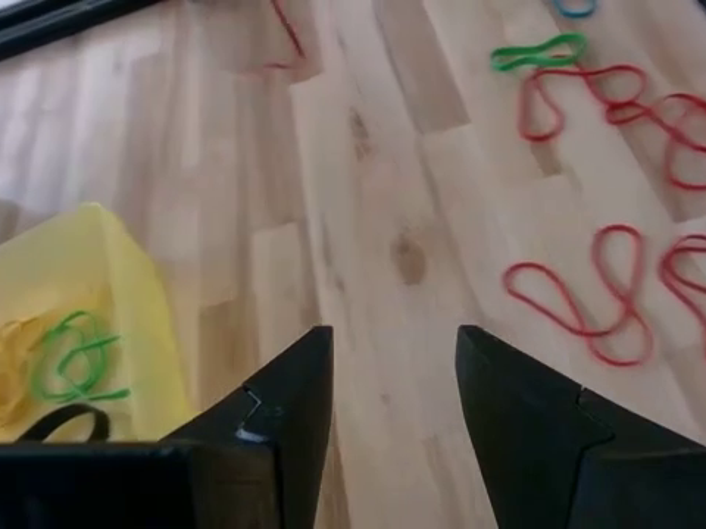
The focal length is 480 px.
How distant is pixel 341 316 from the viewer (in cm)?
30.7

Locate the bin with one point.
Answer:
(19,309)

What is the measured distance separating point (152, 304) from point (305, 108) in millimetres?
202

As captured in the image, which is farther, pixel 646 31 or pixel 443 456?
pixel 646 31

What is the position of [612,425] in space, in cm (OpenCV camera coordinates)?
(3.4, 2.1, 6.2)

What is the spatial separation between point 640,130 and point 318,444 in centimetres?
32.2

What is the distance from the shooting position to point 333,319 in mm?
308

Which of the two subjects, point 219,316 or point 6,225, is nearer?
point 219,316

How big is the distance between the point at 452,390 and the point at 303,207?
170 mm

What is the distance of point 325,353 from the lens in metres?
0.091

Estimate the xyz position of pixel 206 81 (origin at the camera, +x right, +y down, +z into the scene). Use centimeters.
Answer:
(-13.9, -17.4, 45.4)

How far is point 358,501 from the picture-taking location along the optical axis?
25.4 cm

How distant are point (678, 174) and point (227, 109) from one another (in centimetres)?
35.3

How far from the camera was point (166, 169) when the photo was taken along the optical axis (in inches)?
16.25

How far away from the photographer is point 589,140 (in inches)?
12.46

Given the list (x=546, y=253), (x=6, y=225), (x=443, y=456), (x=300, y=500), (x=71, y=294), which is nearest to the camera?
(x=300, y=500)

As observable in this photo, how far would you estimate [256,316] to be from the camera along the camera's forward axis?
0.323m

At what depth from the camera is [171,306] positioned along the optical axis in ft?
1.133
